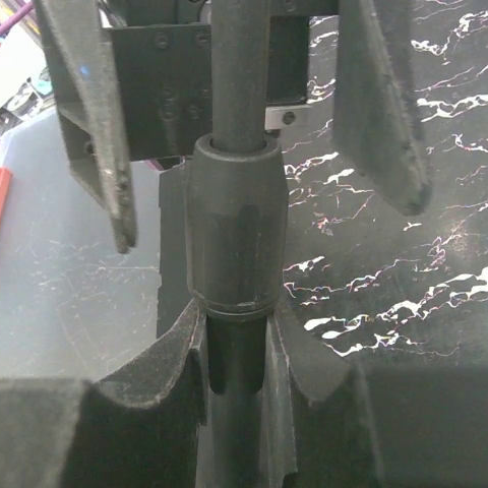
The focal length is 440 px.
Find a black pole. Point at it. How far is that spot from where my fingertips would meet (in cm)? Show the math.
Where the fingertips would meet: pixel (240, 305), depth ≈ 14.9 cm
Black pole: pixel (240, 61), depth ≈ 9.3 cm
Forward = object depth - fingertip depth = 9.3 - 14.9 = -5.6 cm
Right of the fingertips ≈ 0.1 cm
Down from the fingertips ≈ -5.9 cm
Distance = √(forward² + right² + down²) = √((-5.6)² + 0.1² + (-5.9)²) = 8.1 cm
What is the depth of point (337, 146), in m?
0.172
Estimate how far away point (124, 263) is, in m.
0.556
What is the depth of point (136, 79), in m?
0.167
